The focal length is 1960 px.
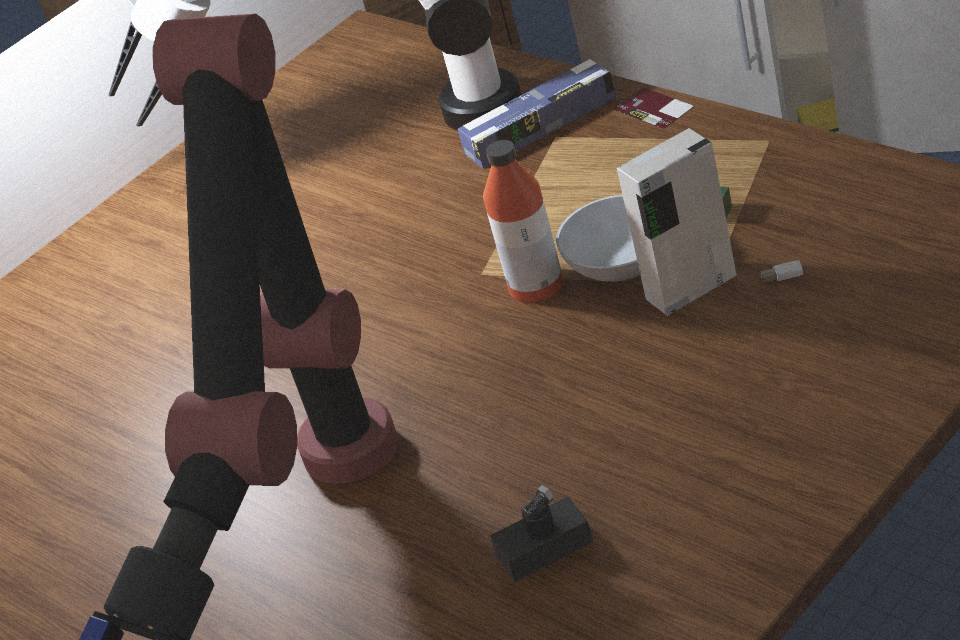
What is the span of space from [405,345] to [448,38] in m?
0.429

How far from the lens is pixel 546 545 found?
182.0 cm

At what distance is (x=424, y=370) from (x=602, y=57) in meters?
1.488

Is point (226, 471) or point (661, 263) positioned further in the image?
point (661, 263)

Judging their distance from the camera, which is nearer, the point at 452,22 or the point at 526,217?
the point at 526,217

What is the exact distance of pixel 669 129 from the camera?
92.51 inches

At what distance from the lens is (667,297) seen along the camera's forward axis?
81.29 inches

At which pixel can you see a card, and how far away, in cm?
(653, 108), 239.1 cm

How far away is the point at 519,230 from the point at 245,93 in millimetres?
461

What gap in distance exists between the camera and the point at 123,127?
8.218 feet

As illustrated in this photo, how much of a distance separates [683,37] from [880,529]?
0.947m

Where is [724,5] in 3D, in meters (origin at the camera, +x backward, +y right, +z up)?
(-3.182, 0.397, 0.510)

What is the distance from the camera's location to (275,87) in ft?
8.665

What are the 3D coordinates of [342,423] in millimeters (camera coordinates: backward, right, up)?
(-1962, -138, -104)

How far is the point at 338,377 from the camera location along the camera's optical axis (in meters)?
1.933

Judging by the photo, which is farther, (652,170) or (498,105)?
(498,105)

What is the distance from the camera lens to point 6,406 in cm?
222.0

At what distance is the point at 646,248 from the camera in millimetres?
2036

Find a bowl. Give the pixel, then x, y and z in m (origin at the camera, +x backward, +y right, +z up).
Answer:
[599, 241], at (-2.193, 0.134, 0.088)
